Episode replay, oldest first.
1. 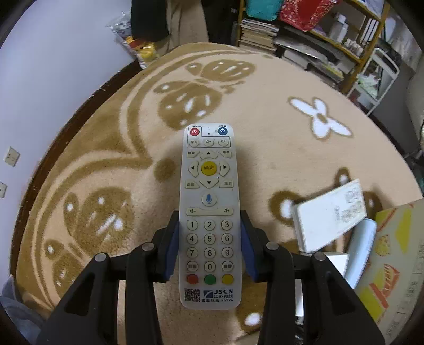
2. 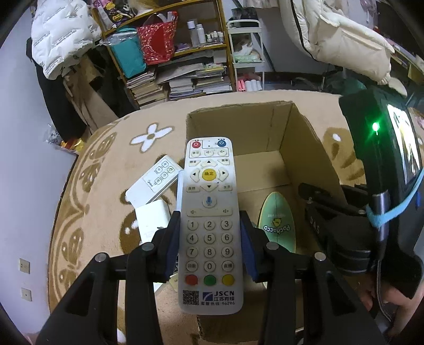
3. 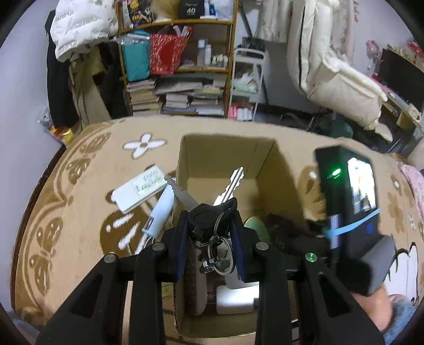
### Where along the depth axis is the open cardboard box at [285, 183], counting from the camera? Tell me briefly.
Roughly 20.9 centimeters from the viewpoint.

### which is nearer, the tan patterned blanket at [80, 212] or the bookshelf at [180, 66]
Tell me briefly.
Closer: the tan patterned blanket

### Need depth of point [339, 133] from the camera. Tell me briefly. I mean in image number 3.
The camera is 102.1 centimeters from point [339, 133].

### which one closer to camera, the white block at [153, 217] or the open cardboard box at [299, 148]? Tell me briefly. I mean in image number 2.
The open cardboard box is the nearer one.

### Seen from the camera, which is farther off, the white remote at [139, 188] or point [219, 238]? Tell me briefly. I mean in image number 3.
Probably the white remote at [139, 188].

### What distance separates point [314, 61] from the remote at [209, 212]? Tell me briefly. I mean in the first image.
Roughly 96.8 centimeters.

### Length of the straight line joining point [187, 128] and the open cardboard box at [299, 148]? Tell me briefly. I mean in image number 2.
Just about 14.7 centimeters.

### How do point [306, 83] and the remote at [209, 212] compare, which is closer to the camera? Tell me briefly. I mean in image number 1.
The remote at [209, 212] is in front.

